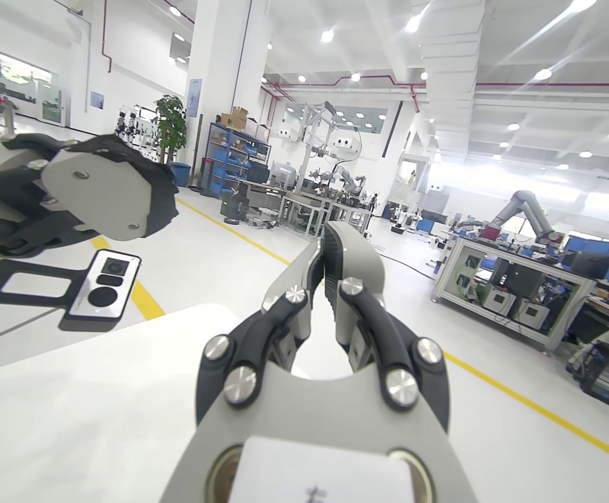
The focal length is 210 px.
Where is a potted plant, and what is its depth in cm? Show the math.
Location: (169, 114)
Edge pixels: (157, 128), (185, 127)
Span in the image = √((185 - 157)² + (128 - 127)²) = 28 px
Real span ≈ 57.2 cm
Distance = focal length · real span / span in the image = 210 · 57.2 / 28 = 429.0 cm
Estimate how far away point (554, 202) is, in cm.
550.2
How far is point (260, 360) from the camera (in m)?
0.062
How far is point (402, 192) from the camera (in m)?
6.764
